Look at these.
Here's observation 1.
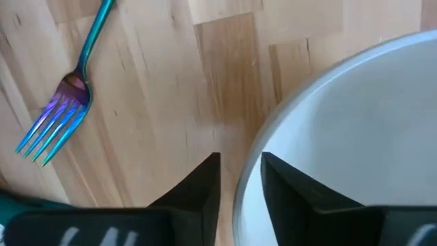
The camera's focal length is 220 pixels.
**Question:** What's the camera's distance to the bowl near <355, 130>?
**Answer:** 135 millimeters

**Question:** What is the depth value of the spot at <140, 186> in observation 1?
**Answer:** 173 millimeters

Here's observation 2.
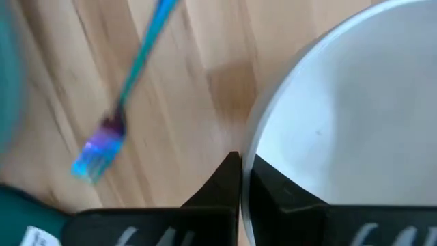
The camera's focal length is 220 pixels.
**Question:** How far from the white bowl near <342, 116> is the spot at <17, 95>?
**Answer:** 253 millimeters

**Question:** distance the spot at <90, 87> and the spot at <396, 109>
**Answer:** 220 millimeters

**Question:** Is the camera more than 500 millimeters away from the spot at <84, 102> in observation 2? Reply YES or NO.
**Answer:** NO

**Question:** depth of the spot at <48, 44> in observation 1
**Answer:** 142 millimeters

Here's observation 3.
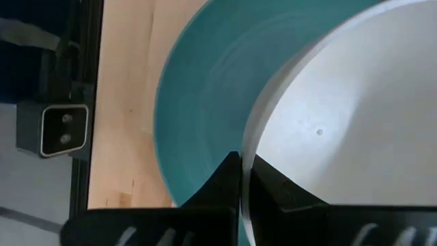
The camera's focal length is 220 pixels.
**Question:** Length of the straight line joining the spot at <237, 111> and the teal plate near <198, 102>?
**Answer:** 33 millimeters

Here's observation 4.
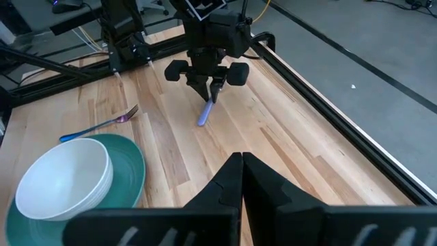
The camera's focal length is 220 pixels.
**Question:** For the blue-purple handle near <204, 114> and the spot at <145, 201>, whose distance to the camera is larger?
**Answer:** the blue-purple handle near <204, 114>

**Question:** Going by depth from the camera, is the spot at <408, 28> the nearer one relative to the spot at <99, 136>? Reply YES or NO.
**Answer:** NO

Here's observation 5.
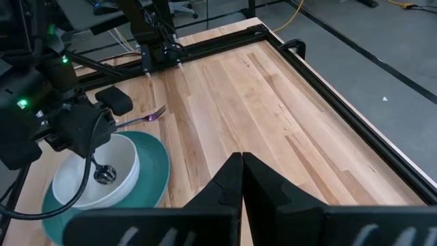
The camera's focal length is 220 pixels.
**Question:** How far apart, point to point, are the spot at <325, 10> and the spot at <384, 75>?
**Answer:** 1454 millimeters

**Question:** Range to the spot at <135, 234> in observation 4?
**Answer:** 36 millimeters

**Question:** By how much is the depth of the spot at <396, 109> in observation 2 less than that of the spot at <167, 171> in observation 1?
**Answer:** 43 millimeters

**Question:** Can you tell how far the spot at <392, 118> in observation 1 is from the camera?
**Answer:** 130 millimeters

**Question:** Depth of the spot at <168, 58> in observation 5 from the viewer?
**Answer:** 733 millimeters

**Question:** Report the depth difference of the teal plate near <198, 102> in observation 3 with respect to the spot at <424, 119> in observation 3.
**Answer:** 64 millimeters

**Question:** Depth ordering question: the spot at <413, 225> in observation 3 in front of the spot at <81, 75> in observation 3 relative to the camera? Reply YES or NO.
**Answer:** YES

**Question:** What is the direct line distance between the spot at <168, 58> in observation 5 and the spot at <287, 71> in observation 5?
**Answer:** 383 millimeters

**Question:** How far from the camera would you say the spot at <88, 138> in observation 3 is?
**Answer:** 213 millimeters

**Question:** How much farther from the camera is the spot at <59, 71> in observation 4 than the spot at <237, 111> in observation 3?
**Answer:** 447 millimeters

